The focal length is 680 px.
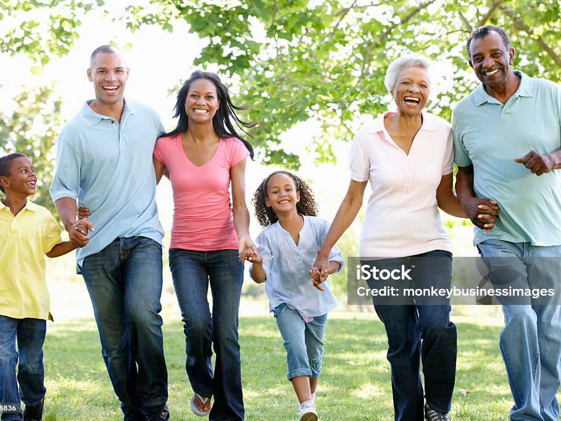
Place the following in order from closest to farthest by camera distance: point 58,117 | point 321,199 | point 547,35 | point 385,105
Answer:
point 385,105, point 547,35, point 58,117, point 321,199

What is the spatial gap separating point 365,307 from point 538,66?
33.4 meters

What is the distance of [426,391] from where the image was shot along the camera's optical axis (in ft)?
14.5

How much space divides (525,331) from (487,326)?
442 inches

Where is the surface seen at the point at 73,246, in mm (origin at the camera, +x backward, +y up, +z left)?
(-4855, -258, 1477)

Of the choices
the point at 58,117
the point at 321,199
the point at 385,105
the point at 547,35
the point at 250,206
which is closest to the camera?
the point at 250,206

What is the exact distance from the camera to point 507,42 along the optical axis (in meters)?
4.49

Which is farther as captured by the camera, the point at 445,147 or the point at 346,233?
the point at 346,233

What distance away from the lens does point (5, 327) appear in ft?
16.1

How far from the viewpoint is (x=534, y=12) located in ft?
36.2

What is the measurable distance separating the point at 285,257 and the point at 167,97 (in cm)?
873

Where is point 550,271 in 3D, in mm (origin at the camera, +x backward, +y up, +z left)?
(-4342, -394, -1737)

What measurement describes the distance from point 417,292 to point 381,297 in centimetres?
25

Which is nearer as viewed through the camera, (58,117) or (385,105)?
(385,105)

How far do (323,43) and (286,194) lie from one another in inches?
229

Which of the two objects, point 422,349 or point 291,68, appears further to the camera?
point 291,68

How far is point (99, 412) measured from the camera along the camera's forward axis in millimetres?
5793

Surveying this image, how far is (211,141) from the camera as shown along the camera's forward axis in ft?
16.4

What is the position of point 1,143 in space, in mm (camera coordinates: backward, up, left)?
(-15691, 1545, 6435)

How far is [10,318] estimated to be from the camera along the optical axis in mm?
4929

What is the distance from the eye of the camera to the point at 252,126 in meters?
5.30

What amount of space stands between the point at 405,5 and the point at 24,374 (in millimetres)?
9709

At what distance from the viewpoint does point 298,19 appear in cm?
862
